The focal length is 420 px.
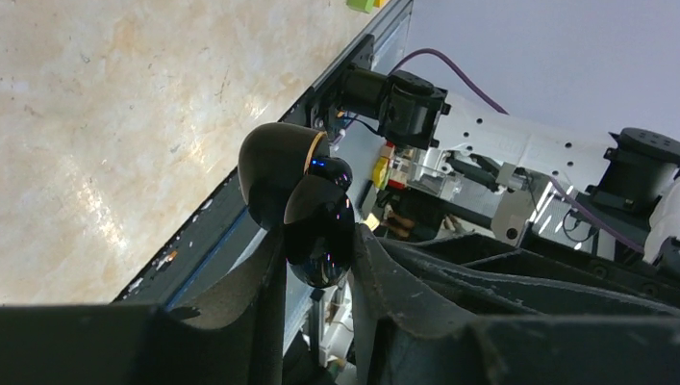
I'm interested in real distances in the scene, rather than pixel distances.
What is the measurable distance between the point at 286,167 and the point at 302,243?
1.00 inches

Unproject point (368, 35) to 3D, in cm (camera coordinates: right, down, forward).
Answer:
(4.3, -23.7, 62.1)

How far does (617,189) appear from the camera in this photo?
0.471 m

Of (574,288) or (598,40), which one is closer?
(574,288)

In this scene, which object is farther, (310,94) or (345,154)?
(345,154)

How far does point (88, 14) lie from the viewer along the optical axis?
0.208 meters

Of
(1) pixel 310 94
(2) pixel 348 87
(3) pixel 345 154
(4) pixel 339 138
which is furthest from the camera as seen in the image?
(3) pixel 345 154

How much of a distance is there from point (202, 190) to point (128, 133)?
4.48 inches

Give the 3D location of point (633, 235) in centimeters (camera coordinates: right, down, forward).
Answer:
(31.8, 4.6, 46.4)

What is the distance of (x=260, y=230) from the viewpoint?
0.517 metres

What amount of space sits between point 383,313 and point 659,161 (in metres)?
0.493

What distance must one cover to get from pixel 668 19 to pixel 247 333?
810 mm

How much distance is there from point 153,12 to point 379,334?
246 millimetres

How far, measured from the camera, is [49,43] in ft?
0.638

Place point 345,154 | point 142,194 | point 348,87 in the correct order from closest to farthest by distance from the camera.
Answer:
point 142,194, point 348,87, point 345,154

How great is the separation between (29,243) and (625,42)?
823 mm

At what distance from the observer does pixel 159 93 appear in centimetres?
27.6

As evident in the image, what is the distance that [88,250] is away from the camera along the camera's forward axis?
0.270 meters

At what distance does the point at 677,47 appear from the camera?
650mm

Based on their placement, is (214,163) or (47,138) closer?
(47,138)

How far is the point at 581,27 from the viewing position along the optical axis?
2.248ft

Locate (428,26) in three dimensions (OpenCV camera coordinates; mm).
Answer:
(170, -321, 800)

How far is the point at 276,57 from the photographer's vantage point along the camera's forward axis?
40.4 cm
